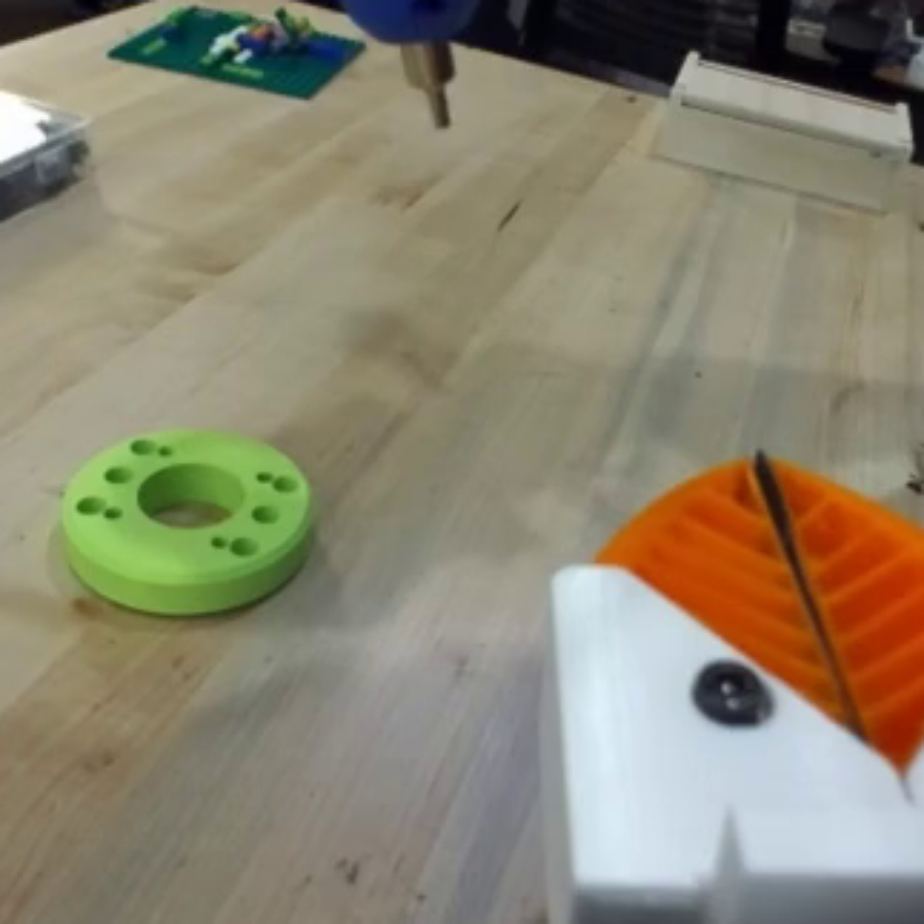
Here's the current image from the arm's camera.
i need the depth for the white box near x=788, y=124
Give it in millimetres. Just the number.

825

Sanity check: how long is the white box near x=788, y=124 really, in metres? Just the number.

0.193

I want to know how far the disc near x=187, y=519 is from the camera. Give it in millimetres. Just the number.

405

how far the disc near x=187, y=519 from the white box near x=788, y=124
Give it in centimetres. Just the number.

61.2

